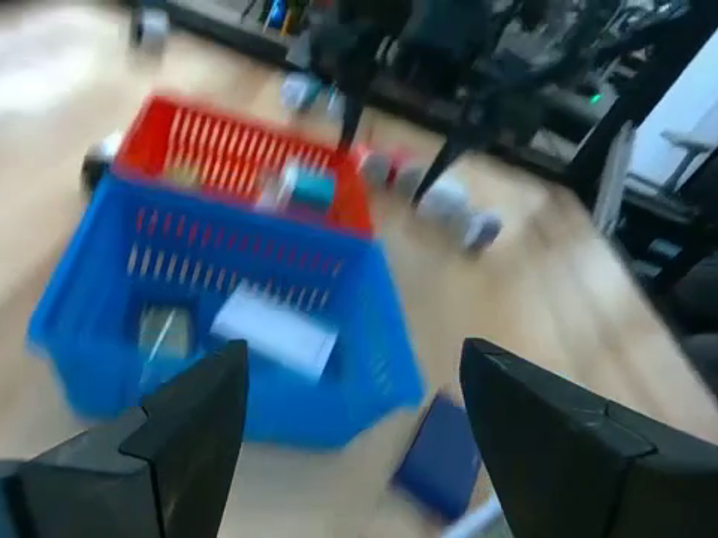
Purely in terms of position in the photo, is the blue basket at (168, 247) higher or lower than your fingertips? Higher.
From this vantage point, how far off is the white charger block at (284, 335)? 254 mm.
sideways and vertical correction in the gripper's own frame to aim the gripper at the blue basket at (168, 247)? Left 90 mm, down 21 mm.
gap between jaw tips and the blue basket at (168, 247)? 182 mm.
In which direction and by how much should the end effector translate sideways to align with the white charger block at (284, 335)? Left 26 mm.
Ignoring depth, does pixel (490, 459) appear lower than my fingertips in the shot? Yes.
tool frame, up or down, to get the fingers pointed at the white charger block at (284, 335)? Down.
